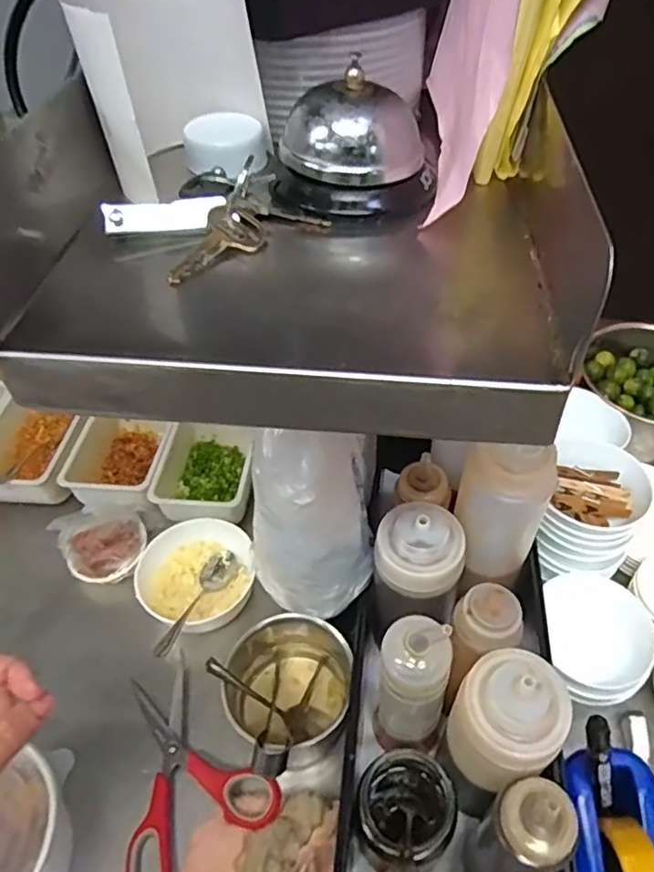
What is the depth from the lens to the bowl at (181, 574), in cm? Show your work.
Opposite edges: (133, 576), (254, 576)
Real span across the view ≈ 11.3 cm
Span in the image = 254 - 133 = 121 px
Focal length ≈ 620 px
Depth = focal length · real span / span in the image = 620 · 11.3 / 121 = 57.9 cm
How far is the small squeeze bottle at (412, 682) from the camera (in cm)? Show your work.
Opposite edges: (420, 616), (407, 747)
Real span across the view ≈ 9.6 cm
Span in the image = √((420 - 407)² + (747 - 616)²) = 132 px
Depth = focal length · real span / span in the image = 620 · 9.6 / 132 = 45.1 cm
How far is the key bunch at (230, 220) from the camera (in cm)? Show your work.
Opposite edges: (101, 206), (331, 223)
Real span across the view ≈ 10.2 cm
Span in the image = √((331 - 101)² + (223 - 206)²) = 231 px
Depth = focal length · real span / span in the image = 620 · 10.2 / 231 = 27.4 cm
